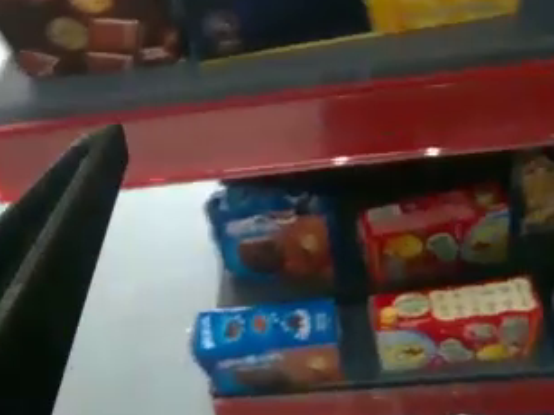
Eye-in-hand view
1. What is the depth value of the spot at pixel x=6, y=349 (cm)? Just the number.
8.2
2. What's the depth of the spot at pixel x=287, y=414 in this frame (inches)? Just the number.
21.8
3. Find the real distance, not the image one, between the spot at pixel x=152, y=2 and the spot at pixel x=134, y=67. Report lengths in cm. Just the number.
3.7
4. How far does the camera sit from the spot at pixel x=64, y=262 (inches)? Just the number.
4.0
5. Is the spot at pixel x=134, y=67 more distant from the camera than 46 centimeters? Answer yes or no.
No
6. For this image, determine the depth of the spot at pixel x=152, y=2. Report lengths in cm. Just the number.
24.7
